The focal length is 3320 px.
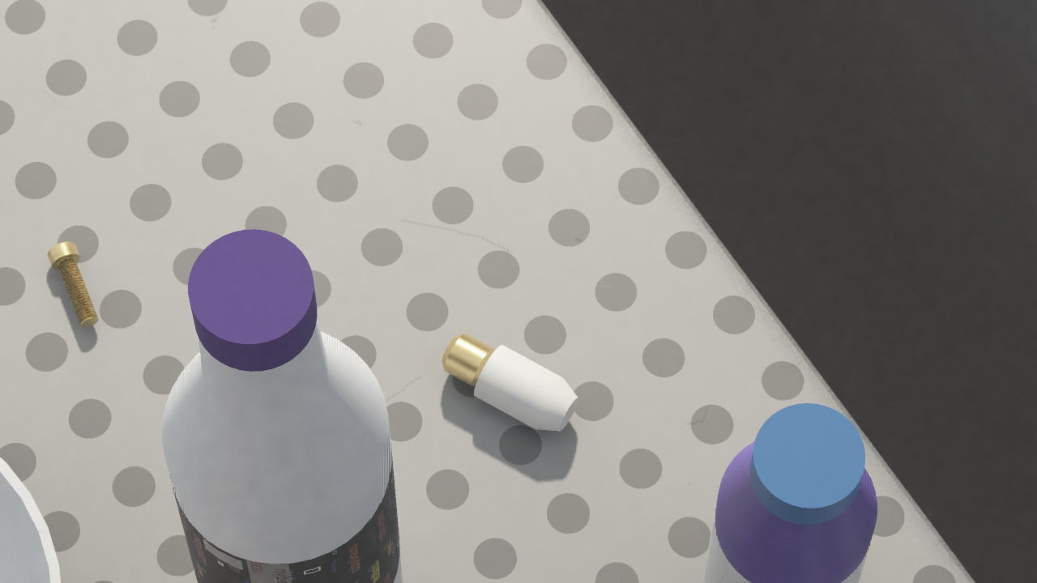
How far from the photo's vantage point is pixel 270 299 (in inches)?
31.11

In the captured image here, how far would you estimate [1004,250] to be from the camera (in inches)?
45.20

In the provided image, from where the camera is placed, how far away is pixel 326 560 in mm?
892

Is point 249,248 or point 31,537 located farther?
point 31,537

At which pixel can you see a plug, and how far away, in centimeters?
(511, 383), 101.2 centimeters

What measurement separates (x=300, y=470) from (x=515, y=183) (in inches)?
9.12

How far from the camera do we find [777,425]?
88.9 centimetres

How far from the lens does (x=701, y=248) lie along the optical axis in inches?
41.33

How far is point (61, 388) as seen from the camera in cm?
103.0

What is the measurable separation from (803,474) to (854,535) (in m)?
0.034

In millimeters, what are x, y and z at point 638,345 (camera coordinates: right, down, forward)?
(38, 17, 1036)

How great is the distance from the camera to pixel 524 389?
1.011m

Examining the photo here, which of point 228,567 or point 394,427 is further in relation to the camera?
point 394,427

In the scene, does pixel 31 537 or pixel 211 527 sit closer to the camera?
pixel 211 527

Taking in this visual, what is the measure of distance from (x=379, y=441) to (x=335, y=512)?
2.2 cm

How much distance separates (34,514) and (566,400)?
16.4cm

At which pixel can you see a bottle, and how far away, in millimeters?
[277, 430], 835 millimeters

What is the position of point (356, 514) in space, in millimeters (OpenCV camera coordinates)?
(-43, 59, 877)

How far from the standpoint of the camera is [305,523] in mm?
863
